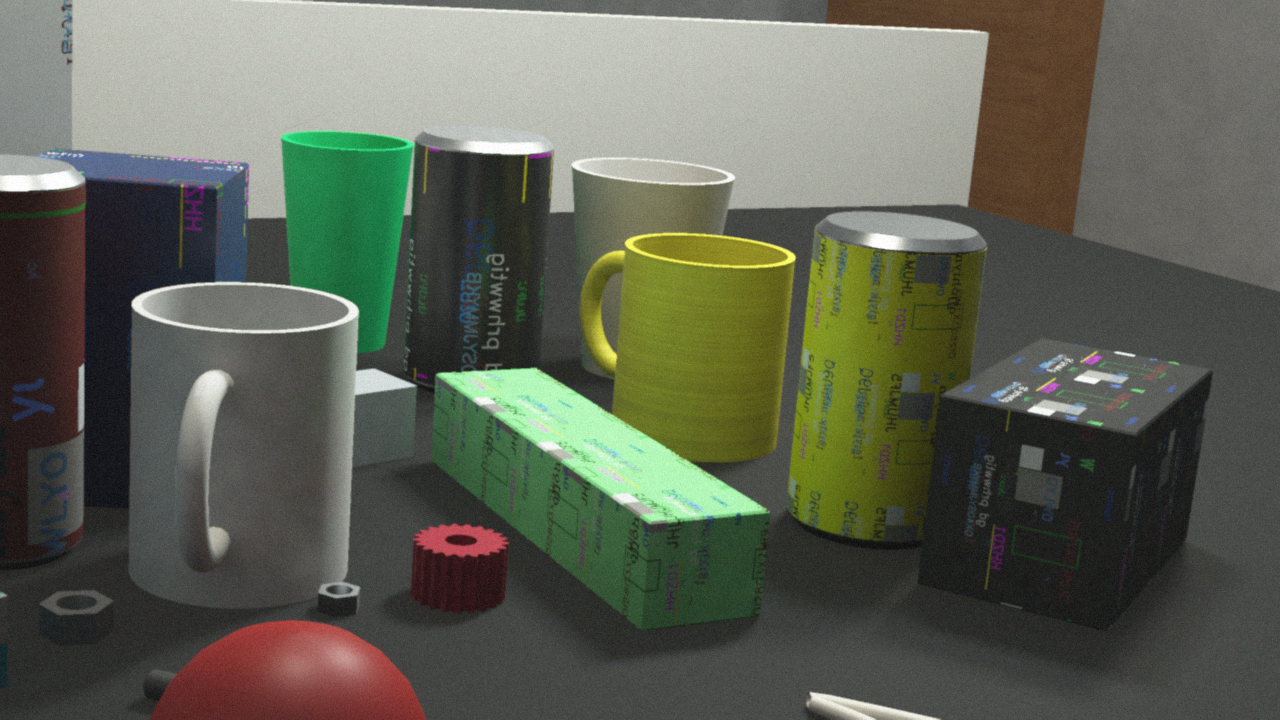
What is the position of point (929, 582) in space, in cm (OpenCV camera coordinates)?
(10.6, 8.1, 67.4)

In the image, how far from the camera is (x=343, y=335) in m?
0.606

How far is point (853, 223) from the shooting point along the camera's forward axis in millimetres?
705

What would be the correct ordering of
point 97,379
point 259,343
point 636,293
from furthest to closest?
point 636,293
point 97,379
point 259,343

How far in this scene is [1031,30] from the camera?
3302 mm

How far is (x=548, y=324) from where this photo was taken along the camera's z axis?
1038mm

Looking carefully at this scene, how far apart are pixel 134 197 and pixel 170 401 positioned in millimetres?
103

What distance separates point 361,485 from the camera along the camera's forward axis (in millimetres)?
737

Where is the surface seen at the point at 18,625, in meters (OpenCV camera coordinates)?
(-0.195, 0.083, 0.577)

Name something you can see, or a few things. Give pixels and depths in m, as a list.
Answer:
- gear [459, 568]: 0.611 m

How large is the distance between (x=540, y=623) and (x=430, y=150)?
12.16 inches

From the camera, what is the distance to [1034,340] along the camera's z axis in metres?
1.099

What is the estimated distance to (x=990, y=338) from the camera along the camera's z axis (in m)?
1.094

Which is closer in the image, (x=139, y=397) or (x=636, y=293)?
(x=139, y=397)

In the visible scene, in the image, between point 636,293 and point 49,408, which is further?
point 636,293

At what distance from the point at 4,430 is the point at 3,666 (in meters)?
0.101

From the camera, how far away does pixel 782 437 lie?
0.853 m

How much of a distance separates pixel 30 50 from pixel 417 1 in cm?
471.7
